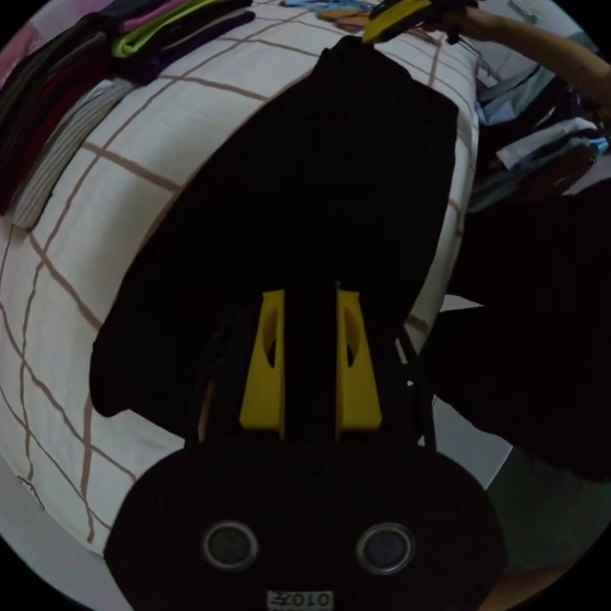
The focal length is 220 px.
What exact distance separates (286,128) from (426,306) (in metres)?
0.324

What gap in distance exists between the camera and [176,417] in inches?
8.50

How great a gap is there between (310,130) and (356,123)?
0.078 m

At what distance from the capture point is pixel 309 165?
9.55 inches

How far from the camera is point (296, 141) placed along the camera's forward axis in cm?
24.3

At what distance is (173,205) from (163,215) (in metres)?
0.021

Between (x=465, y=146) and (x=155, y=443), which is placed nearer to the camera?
(x=155, y=443)

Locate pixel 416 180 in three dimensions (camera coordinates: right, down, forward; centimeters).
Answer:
(16.2, -17.7, 25.9)

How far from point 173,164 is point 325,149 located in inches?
8.54

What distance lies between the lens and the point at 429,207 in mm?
259

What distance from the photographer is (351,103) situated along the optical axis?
25.2 cm

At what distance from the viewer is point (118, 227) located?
0.735 ft

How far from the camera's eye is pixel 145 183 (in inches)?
9.06

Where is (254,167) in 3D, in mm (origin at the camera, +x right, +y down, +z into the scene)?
(-63, -172, 235)

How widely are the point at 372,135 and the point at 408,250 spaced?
183 millimetres

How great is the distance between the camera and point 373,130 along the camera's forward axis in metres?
0.255

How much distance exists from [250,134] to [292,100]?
0.334ft

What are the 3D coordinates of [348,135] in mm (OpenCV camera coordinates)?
(63, -242, 251)

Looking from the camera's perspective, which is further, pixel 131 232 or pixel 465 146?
pixel 465 146

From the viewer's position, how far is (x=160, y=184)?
23.3cm
